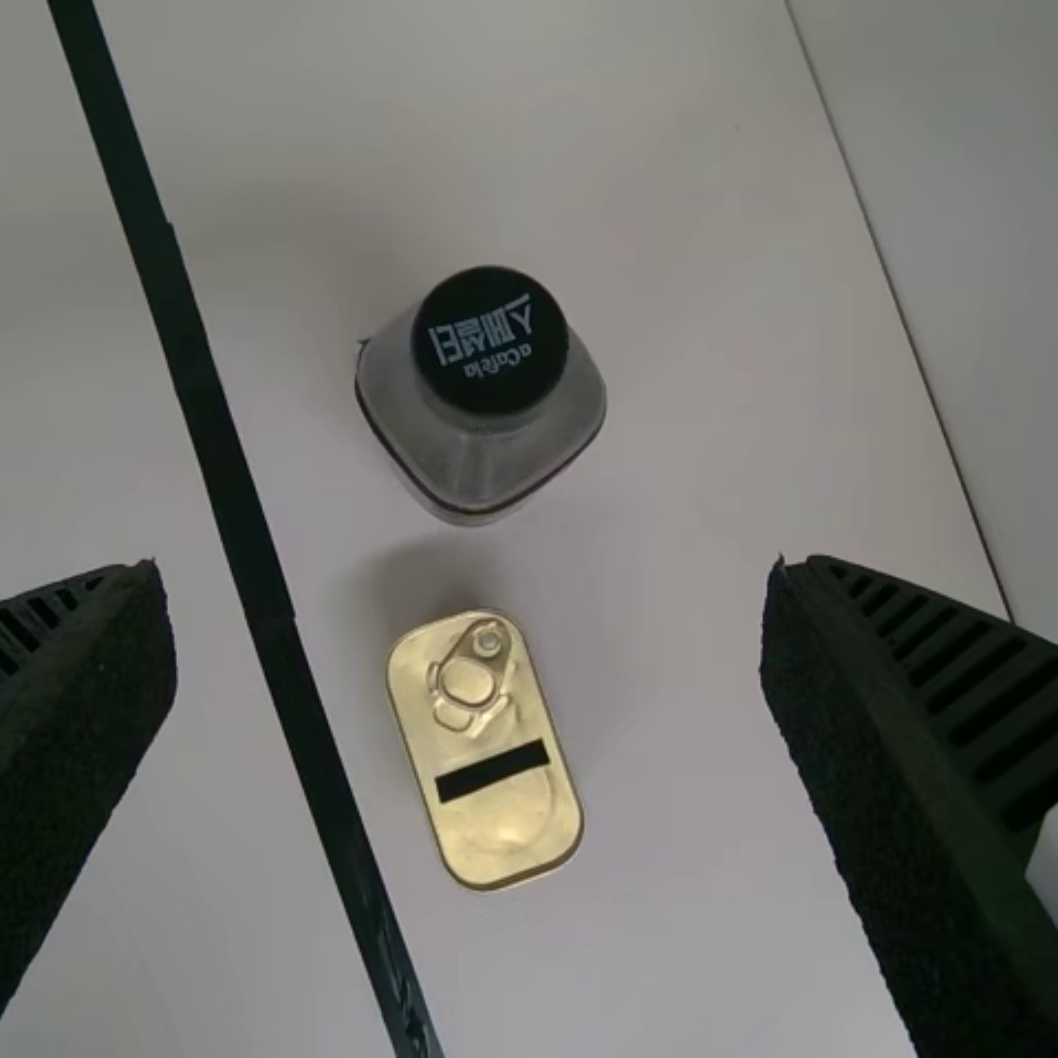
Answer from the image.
**Question:** Guess the length of the gold-lidded tin.
**Answer:** 4.0 in, roughly.

**Question:** please estimate depth for the black cap
**Answer:** Close to 8.4 in.

**Question:** Width of the black cap please.
**Answer:** I'd estimate 1.5 in.

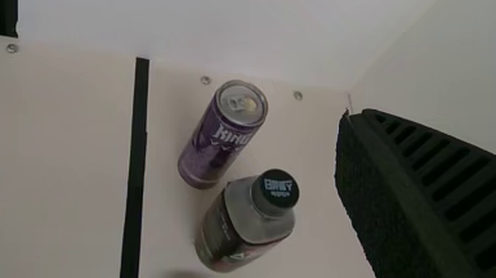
**Question:** please estimate depth for the bottle at (249, 216)
**Answer:** Close to 18.2 in.

**Question:** Width of the bottle at (249, 216) please.
**Answer:** I'd estimate 2.7 in.

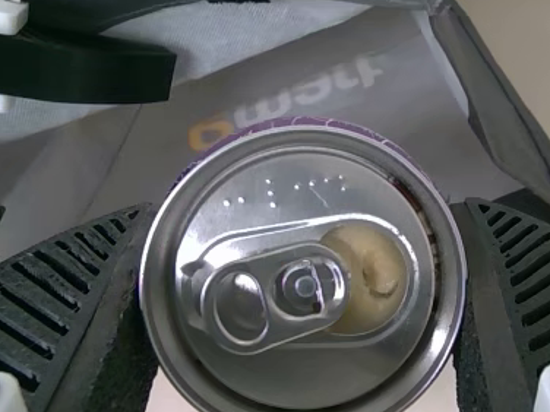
**Question:** please estimate depth for the can
**Answer:** Close to 3.7 in.

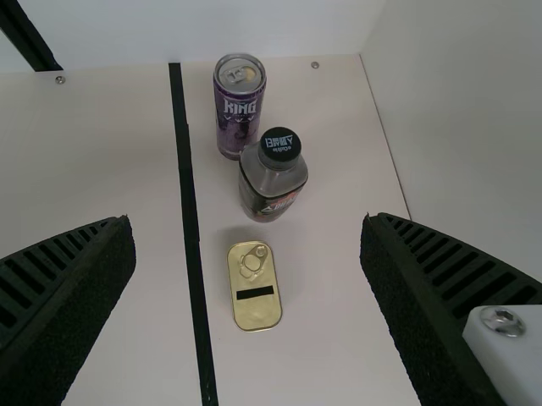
**Question:** please estimate depth for the can at (240, 79)
**Answer:** Close to 13.7 in.

